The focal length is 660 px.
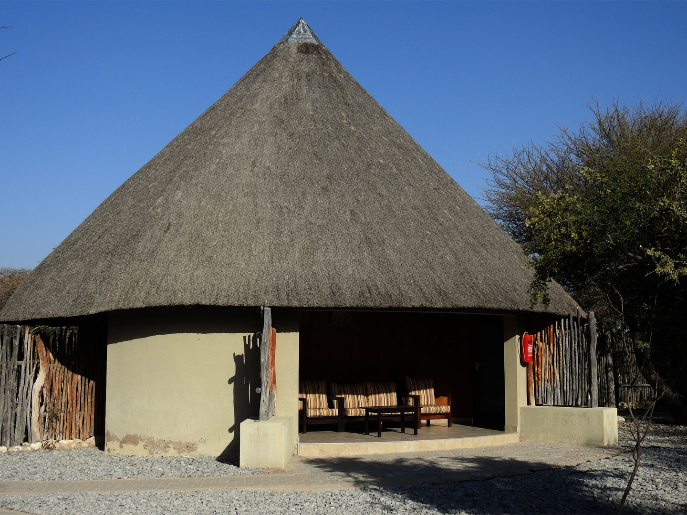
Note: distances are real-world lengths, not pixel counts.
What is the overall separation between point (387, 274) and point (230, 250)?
2325 millimetres

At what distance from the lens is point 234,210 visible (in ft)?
33.5

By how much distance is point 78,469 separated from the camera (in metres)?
8.74

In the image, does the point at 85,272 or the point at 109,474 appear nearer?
the point at 109,474

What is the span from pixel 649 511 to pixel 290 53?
36.1 ft

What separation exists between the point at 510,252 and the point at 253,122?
17.3ft

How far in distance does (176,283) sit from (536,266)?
487 cm

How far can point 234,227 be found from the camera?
9927mm

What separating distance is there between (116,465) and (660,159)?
7.85 m

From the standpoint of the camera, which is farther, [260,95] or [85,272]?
[260,95]

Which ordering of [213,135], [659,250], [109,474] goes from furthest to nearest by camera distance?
[213,135], [109,474], [659,250]

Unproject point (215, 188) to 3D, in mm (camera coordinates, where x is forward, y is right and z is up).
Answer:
(10676, -2078, 1119)

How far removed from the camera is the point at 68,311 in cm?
970

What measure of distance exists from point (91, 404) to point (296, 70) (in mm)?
7493

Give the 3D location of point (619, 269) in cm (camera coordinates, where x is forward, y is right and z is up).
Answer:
(689, 289, -12)

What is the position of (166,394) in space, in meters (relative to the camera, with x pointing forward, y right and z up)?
(9.67, -2.60, -2.01)

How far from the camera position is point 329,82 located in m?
13.5

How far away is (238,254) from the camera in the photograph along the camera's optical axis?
9.52 meters

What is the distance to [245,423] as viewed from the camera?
8599 mm

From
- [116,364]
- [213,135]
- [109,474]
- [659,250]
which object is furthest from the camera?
[213,135]

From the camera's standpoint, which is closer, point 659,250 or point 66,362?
point 659,250

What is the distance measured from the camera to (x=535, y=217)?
8364 mm

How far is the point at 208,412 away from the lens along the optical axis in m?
9.55
